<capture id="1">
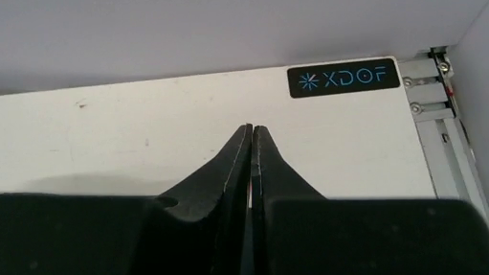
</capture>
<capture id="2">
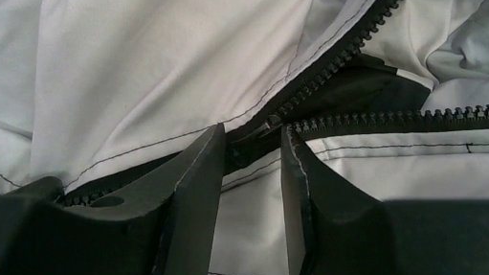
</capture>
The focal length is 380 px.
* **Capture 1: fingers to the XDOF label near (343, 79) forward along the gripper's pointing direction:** 7 inches
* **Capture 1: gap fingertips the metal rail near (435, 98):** 11 inches
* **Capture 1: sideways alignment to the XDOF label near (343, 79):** 3 inches right
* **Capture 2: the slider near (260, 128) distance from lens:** 6 inches
